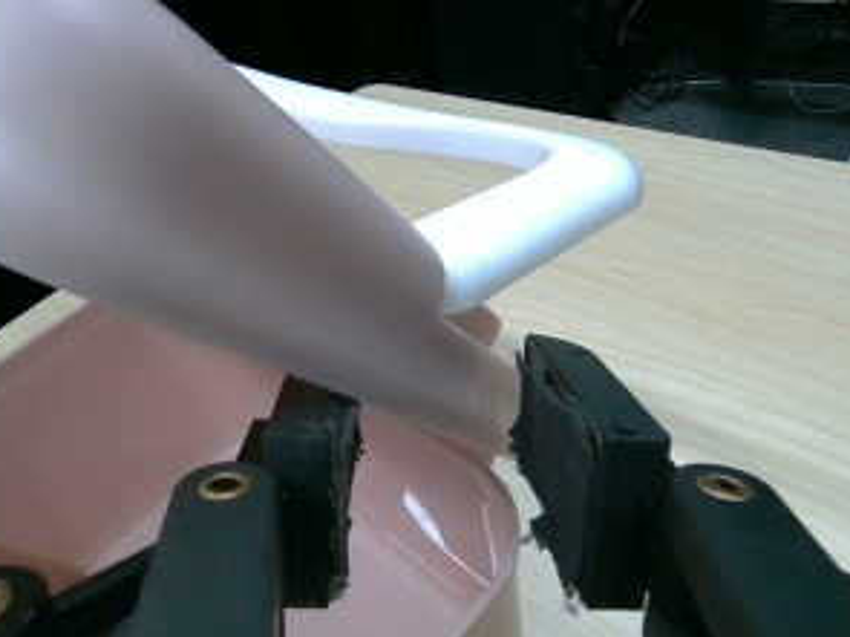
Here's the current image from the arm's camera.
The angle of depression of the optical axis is 42°.
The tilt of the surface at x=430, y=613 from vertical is 86°.
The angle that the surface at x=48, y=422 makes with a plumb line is 7°.
